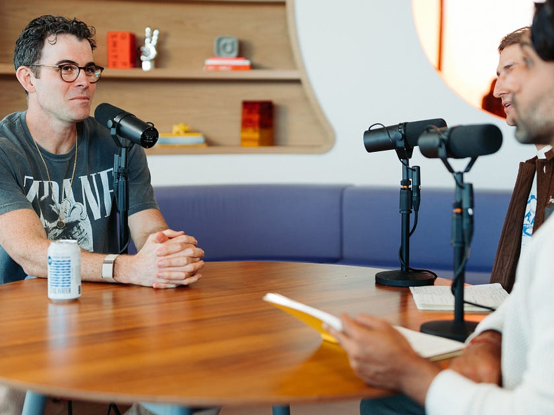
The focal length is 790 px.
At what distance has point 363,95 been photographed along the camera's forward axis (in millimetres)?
4245

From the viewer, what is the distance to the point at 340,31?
4.25m

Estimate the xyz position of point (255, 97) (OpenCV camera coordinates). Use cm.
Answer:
(-12, -63, 451)

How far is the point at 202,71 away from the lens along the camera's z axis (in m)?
4.29

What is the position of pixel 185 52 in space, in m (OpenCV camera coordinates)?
(-0.51, -0.87, 4.46)

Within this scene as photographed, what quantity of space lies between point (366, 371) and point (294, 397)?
0.12m

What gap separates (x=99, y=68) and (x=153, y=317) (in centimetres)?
111

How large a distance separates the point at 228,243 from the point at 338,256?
0.56 meters

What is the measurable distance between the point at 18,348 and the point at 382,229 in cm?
266

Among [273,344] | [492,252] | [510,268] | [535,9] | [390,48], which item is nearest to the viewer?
[535,9]

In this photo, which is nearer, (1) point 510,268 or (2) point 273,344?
(2) point 273,344

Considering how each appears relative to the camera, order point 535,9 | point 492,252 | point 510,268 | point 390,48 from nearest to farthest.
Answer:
1. point 535,9
2. point 510,268
3. point 492,252
4. point 390,48

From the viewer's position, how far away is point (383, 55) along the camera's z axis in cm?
421

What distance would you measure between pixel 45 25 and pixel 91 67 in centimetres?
19

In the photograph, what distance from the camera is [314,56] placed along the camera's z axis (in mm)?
4301

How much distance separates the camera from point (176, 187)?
378 cm

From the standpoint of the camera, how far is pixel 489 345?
123 centimetres

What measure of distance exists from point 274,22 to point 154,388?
3.65 m

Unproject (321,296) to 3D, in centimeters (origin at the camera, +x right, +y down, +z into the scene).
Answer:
(10, 20, 176)

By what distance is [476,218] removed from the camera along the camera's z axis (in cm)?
356

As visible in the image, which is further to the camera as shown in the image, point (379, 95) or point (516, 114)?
point (379, 95)

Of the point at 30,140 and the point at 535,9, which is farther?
the point at 30,140

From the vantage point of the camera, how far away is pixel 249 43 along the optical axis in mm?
4502
